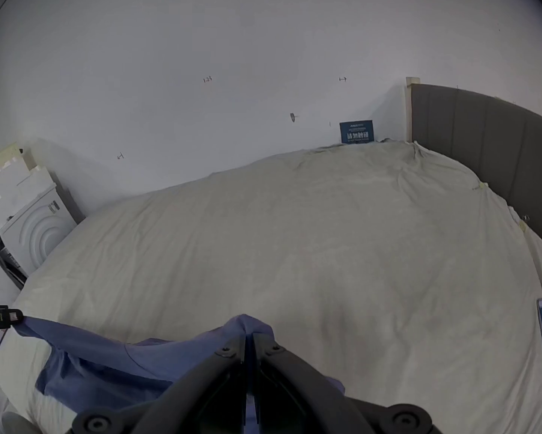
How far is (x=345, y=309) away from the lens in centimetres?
30.1

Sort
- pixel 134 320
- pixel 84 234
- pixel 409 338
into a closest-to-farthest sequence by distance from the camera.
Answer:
pixel 409 338, pixel 134 320, pixel 84 234

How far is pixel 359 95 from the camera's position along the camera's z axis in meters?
0.881

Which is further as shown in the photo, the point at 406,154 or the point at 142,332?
the point at 406,154

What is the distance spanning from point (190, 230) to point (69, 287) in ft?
1.605

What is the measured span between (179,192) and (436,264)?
959mm

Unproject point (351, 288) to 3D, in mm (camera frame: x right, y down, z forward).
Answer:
(137, 117, 329)

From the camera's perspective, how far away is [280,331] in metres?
0.293

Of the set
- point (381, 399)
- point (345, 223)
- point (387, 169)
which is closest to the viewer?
point (381, 399)

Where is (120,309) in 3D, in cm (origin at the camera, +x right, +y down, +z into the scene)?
(-34.4, 20.4, 37.3)

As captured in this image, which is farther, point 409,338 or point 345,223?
point 345,223

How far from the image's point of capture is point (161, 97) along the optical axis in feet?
2.843

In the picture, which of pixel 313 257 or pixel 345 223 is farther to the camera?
pixel 345 223

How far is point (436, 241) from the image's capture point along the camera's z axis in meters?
0.355

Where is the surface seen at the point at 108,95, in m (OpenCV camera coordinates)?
(-0.843, -0.694, 0.812)

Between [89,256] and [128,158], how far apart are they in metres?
0.655

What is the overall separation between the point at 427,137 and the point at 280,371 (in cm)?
101.6

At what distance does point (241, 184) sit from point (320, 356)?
656 mm

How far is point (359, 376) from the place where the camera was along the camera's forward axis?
212 mm

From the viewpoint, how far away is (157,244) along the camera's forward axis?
1.857ft

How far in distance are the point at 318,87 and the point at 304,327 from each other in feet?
3.220

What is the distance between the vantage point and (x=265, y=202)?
2.066ft

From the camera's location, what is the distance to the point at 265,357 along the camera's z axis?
7.4cm
